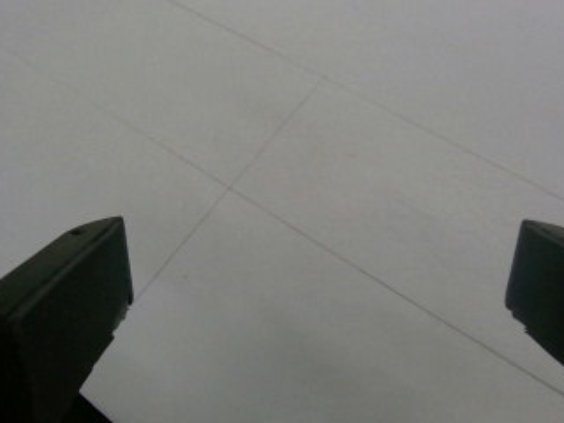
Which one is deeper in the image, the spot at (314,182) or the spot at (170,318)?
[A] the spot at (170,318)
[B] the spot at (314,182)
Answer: [B]
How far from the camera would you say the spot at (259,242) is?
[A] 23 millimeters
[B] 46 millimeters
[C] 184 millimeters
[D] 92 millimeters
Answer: [C]
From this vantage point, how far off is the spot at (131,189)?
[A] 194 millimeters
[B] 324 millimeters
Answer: [A]
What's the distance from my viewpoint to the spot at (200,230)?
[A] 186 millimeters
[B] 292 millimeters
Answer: [A]
